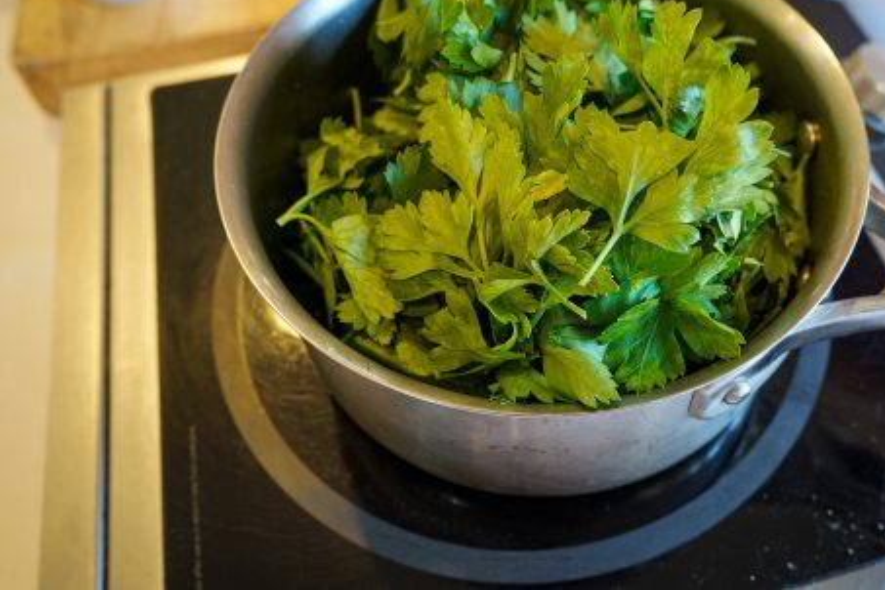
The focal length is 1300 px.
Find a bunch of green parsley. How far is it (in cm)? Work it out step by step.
Pixel: (549, 180)
Edges: (307, 141), (803, 219)
Apparent size = sqrt((803 - 307)^2 + (219 - 141)^2) = 502 px
Real size ≈ 15.2 cm
Distance from the camera = focal length * real size / apparent size = 1300 * 15.2 / 502 = 39.4 cm
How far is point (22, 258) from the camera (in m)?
0.545
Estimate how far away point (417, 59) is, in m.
0.425
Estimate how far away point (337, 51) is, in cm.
45.8
